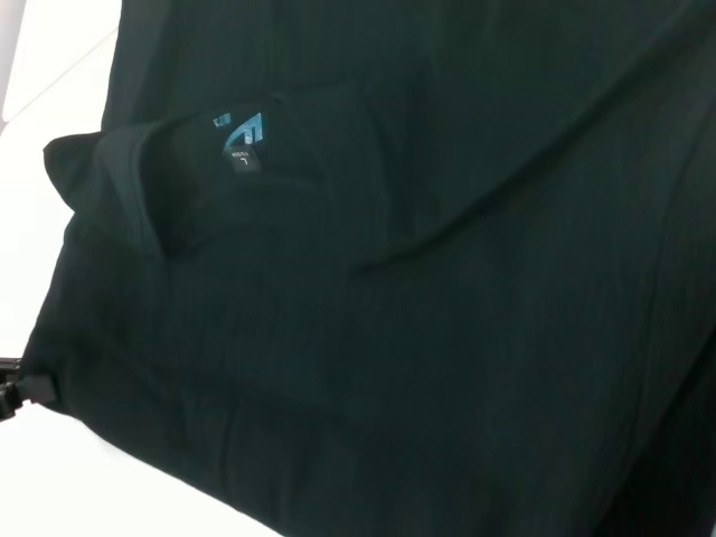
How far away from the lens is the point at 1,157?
2.400ft

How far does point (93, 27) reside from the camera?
60.5 cm

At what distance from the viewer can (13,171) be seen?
68.5cm

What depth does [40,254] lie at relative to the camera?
57.0 centimetres

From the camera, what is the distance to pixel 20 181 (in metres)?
0.66

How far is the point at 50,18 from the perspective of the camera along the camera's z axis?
28.01 inches

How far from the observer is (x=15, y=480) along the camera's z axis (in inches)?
19.63

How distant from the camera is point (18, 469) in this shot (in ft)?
1.64

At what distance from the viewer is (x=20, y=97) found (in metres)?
0.73
